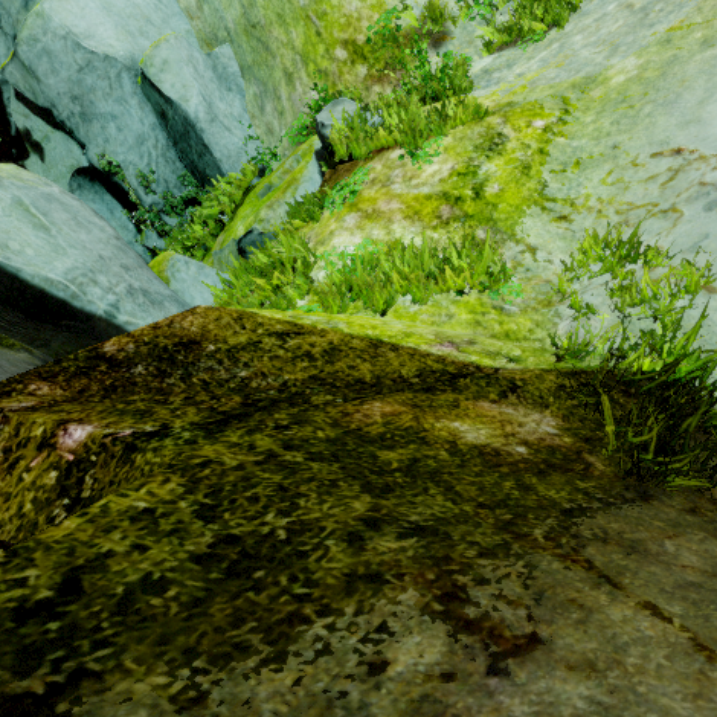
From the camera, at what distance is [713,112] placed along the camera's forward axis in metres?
4.27

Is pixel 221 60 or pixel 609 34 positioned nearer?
pixel 609 34

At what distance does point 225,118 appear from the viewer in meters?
9.50

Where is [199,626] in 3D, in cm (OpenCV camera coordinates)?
(-33, 55, 98)

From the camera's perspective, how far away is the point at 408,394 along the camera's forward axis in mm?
2169

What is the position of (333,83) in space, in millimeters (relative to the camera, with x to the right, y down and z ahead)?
(-467, -4962, 9003)

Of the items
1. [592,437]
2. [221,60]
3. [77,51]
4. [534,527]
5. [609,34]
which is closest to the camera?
[534,527]

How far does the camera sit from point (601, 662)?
1090mm

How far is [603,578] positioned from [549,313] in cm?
277

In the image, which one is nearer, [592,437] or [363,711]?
[363,711]

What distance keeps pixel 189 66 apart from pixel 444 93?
506cm

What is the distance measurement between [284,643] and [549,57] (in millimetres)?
7815

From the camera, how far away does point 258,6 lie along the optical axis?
9.20 metres

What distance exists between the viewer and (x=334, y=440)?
1.66m

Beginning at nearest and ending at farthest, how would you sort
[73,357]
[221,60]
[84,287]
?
[73,357] < [84,287] < [221,60]

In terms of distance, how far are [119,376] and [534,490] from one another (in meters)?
1.71

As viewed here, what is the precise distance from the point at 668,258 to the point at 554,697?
353 cm

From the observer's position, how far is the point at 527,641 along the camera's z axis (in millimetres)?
1101

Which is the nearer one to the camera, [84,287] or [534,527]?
[534,527]

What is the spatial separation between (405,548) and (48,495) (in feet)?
3.47

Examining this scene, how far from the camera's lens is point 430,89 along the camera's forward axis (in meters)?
7.14

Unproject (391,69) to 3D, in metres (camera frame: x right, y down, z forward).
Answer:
(0.55, -4.95, 8.59)

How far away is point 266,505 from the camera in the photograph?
128cm
